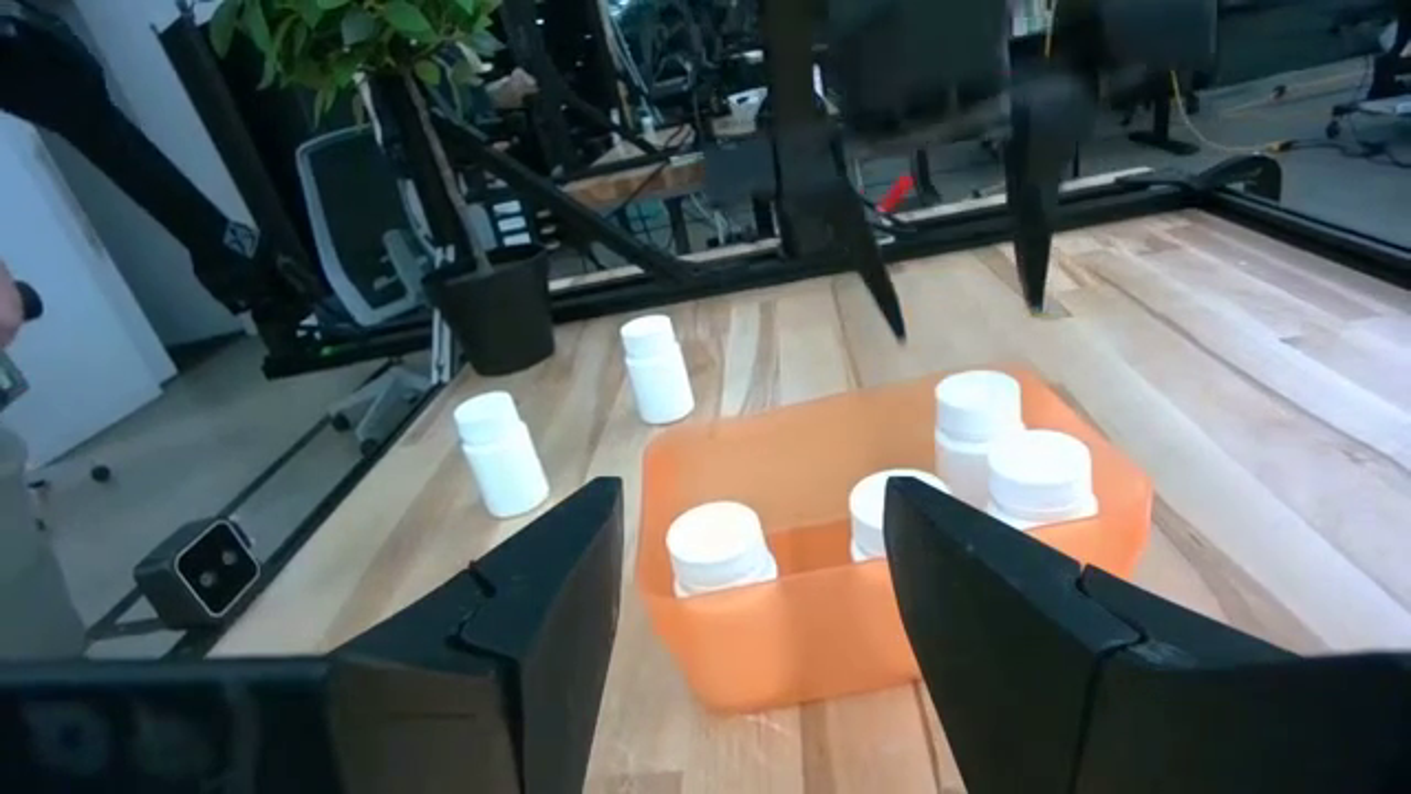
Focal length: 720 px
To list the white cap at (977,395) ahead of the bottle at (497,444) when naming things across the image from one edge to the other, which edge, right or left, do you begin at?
Right.
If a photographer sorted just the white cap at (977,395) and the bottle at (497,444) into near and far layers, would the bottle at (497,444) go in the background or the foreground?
The background.
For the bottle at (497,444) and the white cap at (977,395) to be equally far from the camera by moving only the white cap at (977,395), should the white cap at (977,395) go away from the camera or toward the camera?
Away from the camera.
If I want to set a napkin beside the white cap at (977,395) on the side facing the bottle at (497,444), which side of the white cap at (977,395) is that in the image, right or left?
Left.
